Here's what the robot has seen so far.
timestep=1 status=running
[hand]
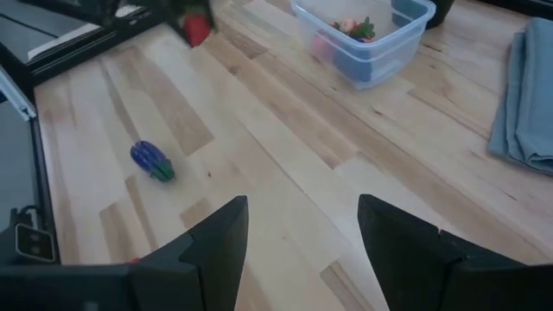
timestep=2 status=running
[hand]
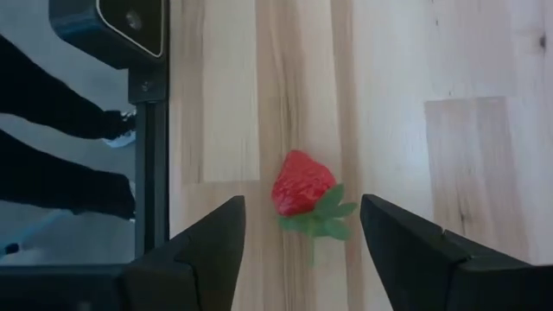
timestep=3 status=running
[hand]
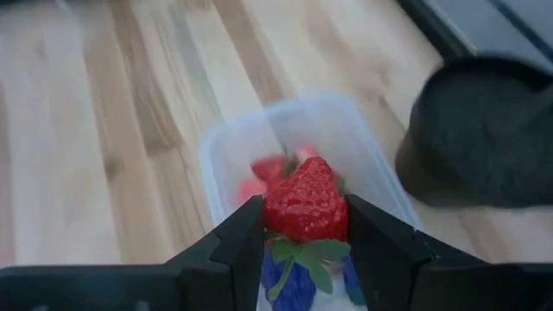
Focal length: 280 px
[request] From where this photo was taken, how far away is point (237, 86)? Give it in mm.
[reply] approx. 324 mm
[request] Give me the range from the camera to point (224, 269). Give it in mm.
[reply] approx. 56 mm
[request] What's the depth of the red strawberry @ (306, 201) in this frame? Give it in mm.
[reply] approx. 92 mm
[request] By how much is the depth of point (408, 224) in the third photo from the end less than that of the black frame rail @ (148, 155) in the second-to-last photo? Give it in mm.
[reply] 88 mm
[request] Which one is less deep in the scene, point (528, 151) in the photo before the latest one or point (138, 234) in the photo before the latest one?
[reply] point (528, 151) in the photo before the latest one
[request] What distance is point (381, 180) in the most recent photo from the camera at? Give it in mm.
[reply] approx. 196 mm
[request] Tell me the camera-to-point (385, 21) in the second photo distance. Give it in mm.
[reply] approx. 151 mm
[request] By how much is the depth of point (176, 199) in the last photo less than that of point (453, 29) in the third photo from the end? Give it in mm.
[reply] 169 mm
